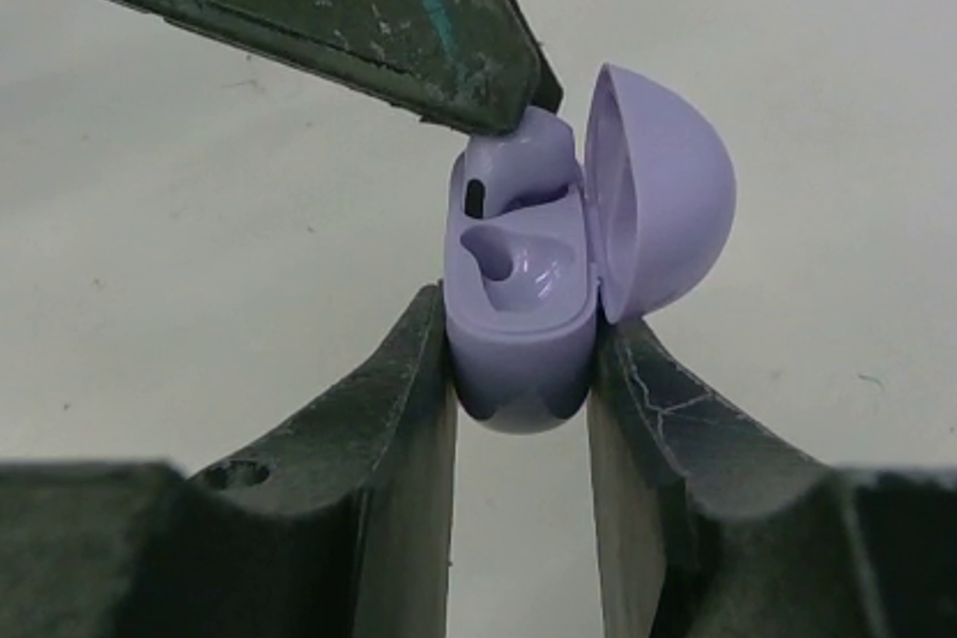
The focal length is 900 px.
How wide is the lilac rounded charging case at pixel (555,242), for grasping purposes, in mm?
45 millimeters

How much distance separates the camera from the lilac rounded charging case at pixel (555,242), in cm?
12.3 centimeters

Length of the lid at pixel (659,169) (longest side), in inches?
1.2 inches

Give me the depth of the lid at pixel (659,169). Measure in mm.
112 millimeters

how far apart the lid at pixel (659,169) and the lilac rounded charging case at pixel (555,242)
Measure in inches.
0.8 inches

